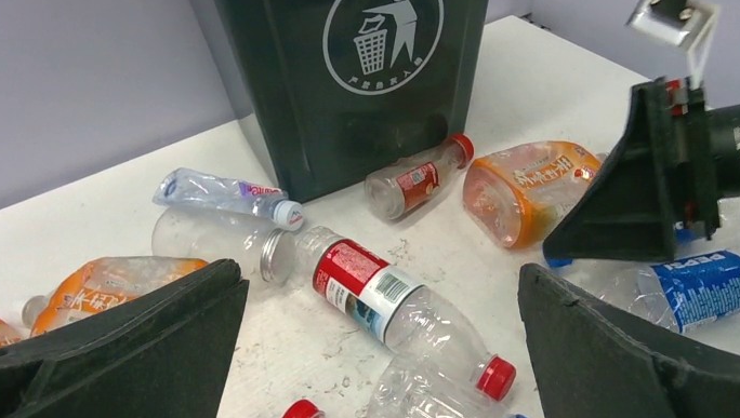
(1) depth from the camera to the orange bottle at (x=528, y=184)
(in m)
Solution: It's roughly 0.488 metres from the lens.
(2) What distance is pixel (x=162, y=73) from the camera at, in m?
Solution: 0.615 metres, roughly.
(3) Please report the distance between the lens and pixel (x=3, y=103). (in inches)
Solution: It's roughly 21.4 inches from the lens.
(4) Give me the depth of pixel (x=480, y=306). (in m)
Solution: Approximately 0.450 metres.
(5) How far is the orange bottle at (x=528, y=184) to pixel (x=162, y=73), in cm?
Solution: About 47.5 centimetres.
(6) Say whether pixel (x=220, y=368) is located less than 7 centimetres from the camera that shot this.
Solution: No
